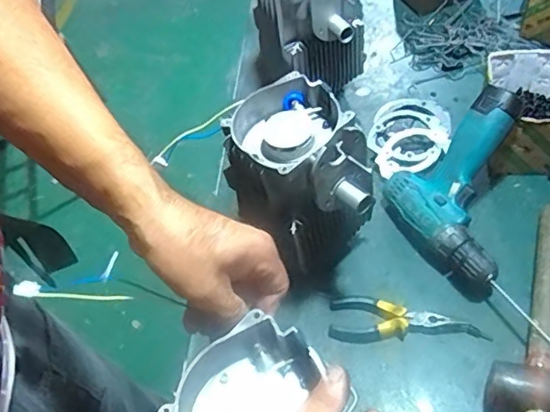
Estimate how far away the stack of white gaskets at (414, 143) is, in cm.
77.1
